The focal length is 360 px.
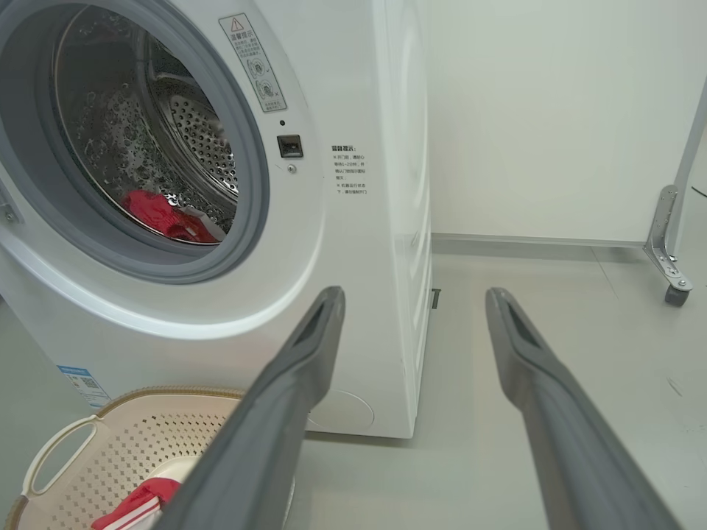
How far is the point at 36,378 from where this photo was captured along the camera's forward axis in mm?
780

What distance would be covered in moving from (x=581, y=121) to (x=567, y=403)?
844 millimetres

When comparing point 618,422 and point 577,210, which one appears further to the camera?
point 577,210

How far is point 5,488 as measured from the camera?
57.6cm

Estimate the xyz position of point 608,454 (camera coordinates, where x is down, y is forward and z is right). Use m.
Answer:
(0.032, 0.055, 0.043)

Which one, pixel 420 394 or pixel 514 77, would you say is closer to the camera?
pixel 420 394

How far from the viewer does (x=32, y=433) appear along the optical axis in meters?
0.66

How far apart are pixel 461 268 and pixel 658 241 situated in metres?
0.48

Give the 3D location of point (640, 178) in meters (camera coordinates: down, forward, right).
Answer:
(-0.194, 0.729, 0.639)

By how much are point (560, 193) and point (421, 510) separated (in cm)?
71.7

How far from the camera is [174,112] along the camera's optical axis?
718 mm

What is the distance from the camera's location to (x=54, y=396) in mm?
730

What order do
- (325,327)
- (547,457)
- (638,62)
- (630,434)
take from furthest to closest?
1. (638,62)
2. (630,434)
3. (325,327)
4. (547,457)

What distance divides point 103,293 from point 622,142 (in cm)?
96.4

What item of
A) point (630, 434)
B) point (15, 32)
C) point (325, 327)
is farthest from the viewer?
point (630, 434)

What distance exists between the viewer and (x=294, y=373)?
2.95 inches

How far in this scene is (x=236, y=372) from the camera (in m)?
0.51

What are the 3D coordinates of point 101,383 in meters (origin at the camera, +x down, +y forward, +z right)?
(0.182, 0.601, -0.387)

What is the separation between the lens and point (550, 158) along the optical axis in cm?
76.5

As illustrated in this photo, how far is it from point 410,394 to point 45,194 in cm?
50.1

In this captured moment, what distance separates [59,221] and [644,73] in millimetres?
975

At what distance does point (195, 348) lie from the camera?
496 millimetres
